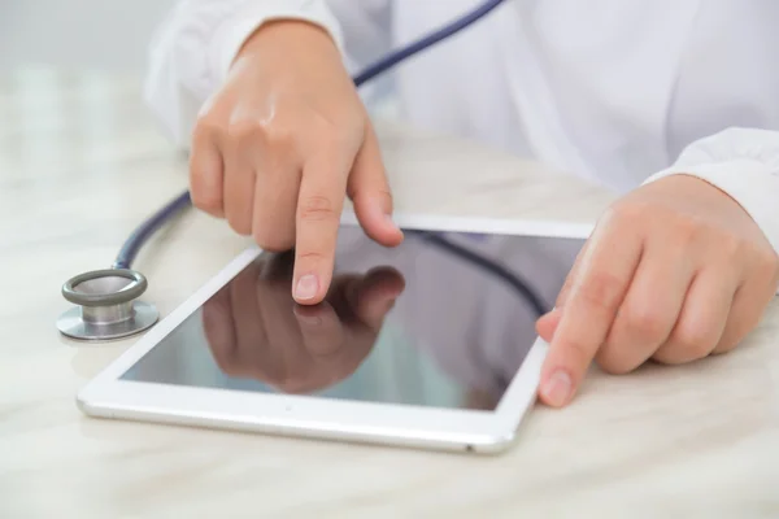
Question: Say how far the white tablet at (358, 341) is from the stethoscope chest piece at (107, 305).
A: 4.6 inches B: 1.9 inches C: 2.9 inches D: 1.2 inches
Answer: A: 4.6 inches

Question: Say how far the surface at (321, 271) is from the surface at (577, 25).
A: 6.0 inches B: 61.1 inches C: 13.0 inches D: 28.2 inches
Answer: C: 13.0 inches

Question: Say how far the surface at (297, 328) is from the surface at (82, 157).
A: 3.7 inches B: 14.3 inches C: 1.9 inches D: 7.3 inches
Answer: B: 14.3 inches

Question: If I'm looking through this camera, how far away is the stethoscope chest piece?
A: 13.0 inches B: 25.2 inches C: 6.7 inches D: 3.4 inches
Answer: B: 25.2 inches

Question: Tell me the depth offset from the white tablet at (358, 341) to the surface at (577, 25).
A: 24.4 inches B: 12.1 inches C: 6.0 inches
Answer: B: 12.1 inches

